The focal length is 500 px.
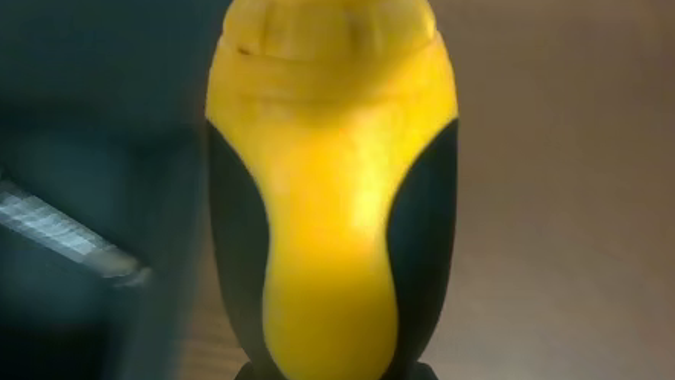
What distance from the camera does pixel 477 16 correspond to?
359mm

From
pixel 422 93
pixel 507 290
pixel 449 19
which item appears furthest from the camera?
pixel 449 19

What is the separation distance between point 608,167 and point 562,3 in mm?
122

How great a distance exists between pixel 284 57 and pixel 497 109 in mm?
317

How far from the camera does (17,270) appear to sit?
336mm

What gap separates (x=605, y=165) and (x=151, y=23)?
13.06 inches

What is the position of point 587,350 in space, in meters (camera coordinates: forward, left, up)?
(0.327, -0.167, -0.107)

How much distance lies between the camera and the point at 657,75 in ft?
1.156

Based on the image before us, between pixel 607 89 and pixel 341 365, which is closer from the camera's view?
pixel 341 365

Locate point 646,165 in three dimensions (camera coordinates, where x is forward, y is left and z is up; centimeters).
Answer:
(34.4, -21.5, 1.7)

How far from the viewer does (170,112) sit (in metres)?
0.345

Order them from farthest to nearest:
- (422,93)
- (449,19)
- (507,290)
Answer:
(449,19)
(507,290)
(422,93)

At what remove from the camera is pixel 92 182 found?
1.126 feet

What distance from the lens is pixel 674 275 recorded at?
1.094 ft

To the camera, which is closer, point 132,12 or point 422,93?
point 422,93

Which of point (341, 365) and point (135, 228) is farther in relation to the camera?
point (135, 228)

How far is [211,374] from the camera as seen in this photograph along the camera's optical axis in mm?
327

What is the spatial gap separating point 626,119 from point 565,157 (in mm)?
52

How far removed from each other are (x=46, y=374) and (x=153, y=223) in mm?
123

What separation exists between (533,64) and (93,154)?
1.038ft

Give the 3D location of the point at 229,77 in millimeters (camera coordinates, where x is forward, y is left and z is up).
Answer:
(63, 14, 14)

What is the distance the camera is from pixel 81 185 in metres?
0.343

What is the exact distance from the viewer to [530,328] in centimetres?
32.9
